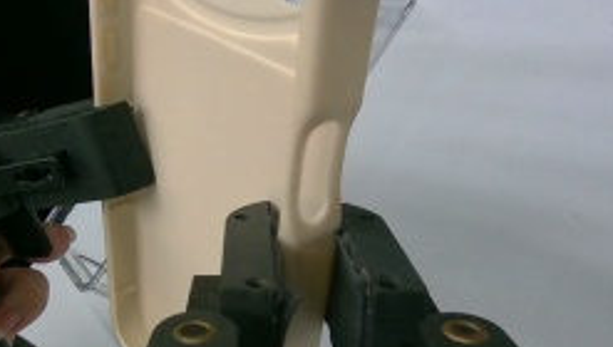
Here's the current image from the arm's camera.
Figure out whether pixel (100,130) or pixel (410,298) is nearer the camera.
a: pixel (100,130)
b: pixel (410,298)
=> b
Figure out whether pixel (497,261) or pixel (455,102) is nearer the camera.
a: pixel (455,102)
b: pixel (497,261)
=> b
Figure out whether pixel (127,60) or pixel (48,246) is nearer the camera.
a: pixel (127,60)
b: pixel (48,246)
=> a
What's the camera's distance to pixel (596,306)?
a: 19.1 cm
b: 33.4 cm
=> a
